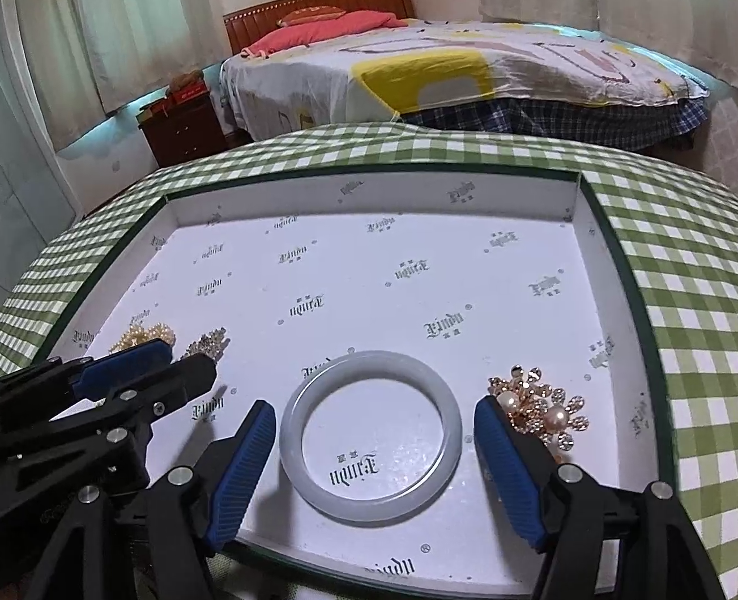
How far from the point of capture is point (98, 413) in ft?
0.266

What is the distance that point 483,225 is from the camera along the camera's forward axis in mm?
206

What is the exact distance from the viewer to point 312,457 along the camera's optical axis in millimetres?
126

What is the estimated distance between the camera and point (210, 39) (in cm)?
158.6

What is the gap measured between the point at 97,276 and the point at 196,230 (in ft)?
0.319

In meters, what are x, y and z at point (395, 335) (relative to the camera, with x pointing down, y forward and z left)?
(0.016, 0.161, -0.012)

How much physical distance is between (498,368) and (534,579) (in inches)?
3.49

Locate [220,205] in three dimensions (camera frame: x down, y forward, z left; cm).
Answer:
(-7.9, 26.4, 12.3)

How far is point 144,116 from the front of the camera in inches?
59.36

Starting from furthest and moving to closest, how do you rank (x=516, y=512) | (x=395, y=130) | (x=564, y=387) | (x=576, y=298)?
(x=395, y=130) > (x=576, y=298) > (x=564, y=387) > (x=516, y=512)

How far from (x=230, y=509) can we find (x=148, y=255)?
0.260 meters

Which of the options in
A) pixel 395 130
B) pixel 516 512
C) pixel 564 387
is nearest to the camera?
pixel 516 512

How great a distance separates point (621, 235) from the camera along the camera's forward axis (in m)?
0.186

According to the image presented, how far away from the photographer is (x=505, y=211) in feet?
0.684

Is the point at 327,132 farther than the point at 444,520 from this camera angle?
Yes

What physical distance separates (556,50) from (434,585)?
99.5 centimetres

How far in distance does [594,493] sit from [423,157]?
0.270 metres

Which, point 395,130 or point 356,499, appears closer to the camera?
point 356,499

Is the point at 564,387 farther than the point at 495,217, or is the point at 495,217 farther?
the point at 495,217

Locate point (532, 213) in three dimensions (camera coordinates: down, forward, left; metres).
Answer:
(-0.057, 0.203, -0.106)

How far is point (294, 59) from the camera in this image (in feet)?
1.930

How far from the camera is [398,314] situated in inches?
6.67

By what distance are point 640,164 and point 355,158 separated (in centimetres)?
31.9
